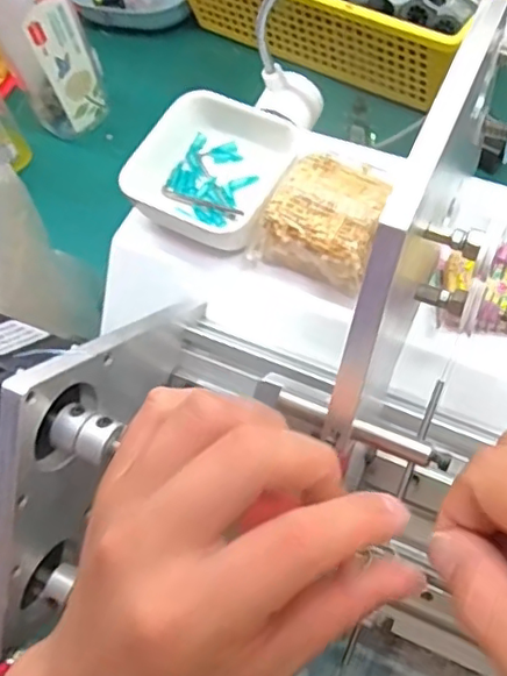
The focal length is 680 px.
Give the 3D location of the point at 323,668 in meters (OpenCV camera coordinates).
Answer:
(0.040, 0.188, 0.384)

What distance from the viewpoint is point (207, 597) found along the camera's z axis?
0.631 feet

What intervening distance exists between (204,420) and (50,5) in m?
0.44

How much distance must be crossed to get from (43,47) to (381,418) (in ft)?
1.37

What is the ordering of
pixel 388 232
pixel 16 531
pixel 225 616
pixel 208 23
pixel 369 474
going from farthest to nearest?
pixel 208 23
pixel 369 474
pixel 16 531
pixel 388 232
pixel 225 616

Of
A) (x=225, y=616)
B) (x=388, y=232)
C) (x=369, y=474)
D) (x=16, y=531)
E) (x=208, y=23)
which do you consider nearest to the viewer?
(x=225, y=616)

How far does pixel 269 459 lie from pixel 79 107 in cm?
48.4

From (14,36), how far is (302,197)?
35.3cm

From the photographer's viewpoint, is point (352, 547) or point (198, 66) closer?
point (352, 547)

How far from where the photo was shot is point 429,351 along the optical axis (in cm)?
32.7

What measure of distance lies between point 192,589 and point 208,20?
0.61 metres

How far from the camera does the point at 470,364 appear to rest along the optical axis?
1.062 feet

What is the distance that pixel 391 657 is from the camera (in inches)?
15.08

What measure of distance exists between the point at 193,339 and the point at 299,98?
0.531ft

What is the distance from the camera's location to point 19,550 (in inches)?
11.13

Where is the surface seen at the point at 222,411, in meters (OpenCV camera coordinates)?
(-0.009, 0.023, 0.215)

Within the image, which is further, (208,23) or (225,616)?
(208,23)

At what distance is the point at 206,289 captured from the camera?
369mm

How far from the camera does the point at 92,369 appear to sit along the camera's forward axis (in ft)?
0.93

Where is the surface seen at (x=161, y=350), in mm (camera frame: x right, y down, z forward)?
(-45, 6, 335)

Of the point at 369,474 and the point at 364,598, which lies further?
the point at 369,474

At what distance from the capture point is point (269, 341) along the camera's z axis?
379mm

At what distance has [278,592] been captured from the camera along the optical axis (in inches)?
7.71
